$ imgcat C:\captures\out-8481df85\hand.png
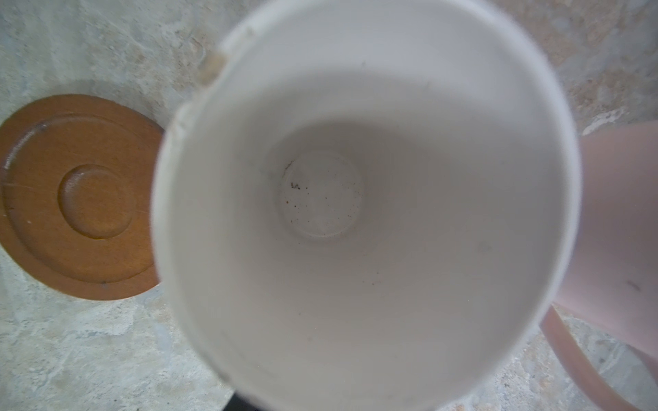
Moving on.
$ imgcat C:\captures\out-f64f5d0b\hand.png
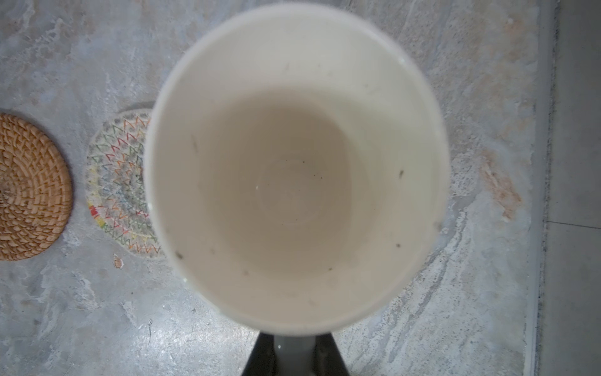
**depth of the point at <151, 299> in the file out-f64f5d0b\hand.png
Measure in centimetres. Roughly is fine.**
About 18 cm.

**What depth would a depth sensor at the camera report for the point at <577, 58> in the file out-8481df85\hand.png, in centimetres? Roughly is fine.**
Roughly 16 cm.

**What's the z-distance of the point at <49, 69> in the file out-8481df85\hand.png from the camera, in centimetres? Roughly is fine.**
The camera is 13 cm from the point at <49, 69> in the file out-8481df85\hand.png.

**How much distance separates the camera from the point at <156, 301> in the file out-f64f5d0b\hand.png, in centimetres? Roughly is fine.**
Approximately 18 cm.

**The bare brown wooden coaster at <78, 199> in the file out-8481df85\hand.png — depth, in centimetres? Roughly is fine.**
Roughly 13 cm from the viewpoint.

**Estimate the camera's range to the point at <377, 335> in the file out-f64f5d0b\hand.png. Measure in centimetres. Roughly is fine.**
Somewhere near 18 cm.

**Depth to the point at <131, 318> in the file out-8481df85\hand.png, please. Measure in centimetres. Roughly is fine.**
Around 15 cm.

